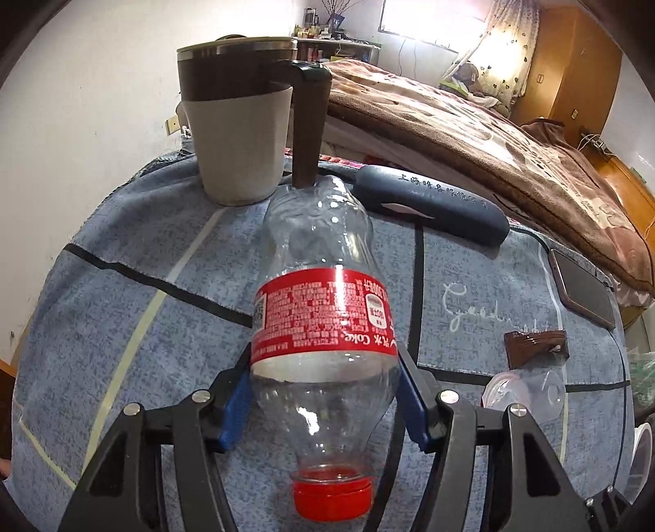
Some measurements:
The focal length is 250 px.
Which one is more distant from the lens: point <349, 240> or the brown blanket @ <471, 135>?
Answer:
The brown blanket @ <471, 135> is further away.
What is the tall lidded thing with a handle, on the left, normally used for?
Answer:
Holding drinks
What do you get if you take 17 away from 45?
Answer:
28
distance camera point <351, 188>
Answer:
The depth is 0.205 m.
Tell me the distance from the viewpoint to the lidded grey-brown mug @ <246, 127>.
Answer:
About 0.133 m from the camera.
Kindly provide the distance between point <491, 118> and the lidded grey-brown mug @ <246, 127>.
Answer:
~1.525 m
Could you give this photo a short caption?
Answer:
A gripper reaches toward an upside-down plastic bottle on a cloth-covered table in a bedroom.
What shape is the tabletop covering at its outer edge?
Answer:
Rounded
